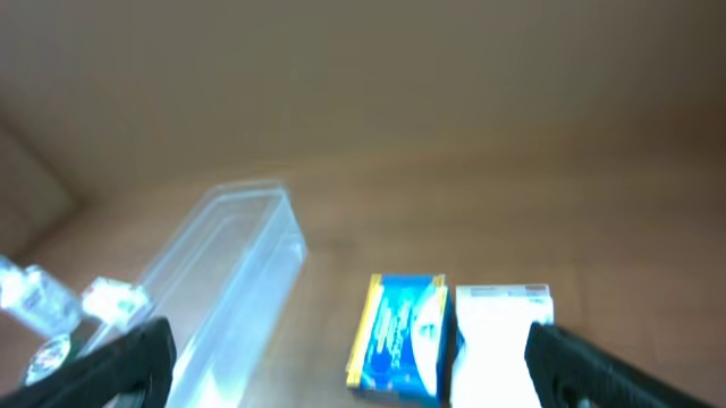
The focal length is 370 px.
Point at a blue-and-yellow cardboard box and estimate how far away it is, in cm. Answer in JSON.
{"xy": [394, 370], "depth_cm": 31.2}
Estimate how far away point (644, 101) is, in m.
0.53
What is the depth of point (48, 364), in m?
0.45
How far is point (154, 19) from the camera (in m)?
0.61
